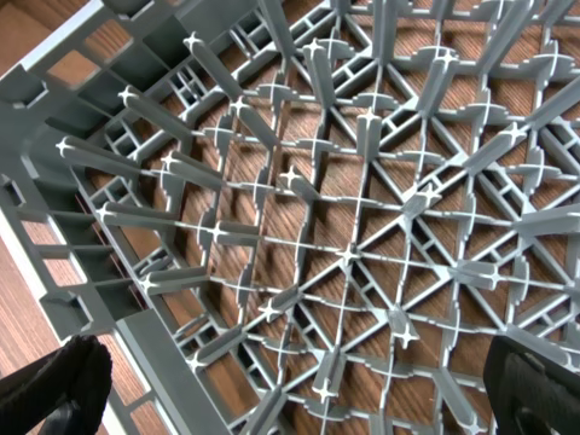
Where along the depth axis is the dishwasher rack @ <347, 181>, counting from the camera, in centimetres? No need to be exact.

Somewhere near 30 centimetres.

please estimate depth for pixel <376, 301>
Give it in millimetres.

I'd estimate 284 millimetres.

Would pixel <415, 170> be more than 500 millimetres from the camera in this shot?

no

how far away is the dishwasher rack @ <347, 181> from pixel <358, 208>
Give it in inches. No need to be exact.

It's about 1 inch.

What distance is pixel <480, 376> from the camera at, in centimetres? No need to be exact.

I'd say 27 centimetres.

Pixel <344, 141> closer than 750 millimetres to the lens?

yes

